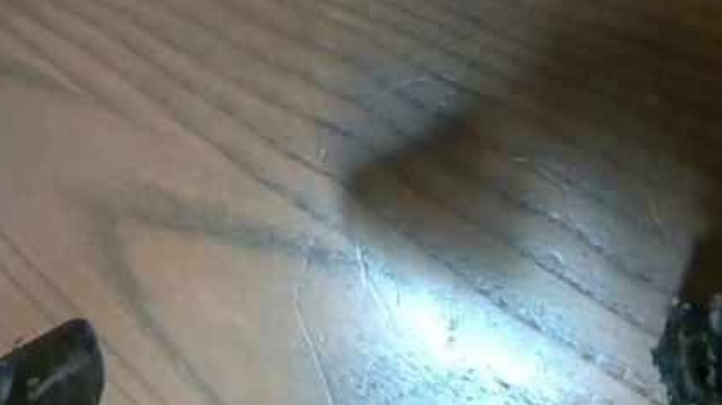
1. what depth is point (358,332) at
0.139 meters
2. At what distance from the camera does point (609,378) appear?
0.112 meters
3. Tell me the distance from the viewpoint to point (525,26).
0.104 meters
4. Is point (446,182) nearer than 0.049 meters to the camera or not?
No
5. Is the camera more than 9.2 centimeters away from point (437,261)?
Yes
